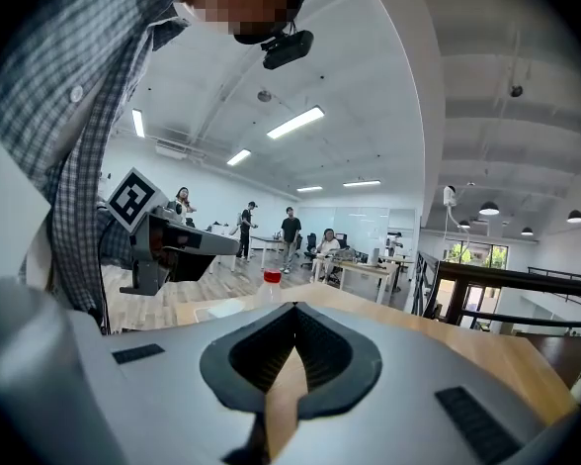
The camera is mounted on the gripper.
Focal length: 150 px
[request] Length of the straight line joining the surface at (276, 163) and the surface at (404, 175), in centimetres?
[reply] roughly 466.4cm
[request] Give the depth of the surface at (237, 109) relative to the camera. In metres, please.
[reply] 2.726m, roughly.
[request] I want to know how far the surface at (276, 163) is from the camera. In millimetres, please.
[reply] It's 5436mm away.
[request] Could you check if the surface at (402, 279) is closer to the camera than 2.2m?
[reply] No.
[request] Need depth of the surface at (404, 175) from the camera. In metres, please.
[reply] The depth is 4.175m.
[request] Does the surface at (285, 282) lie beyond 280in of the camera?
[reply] No.
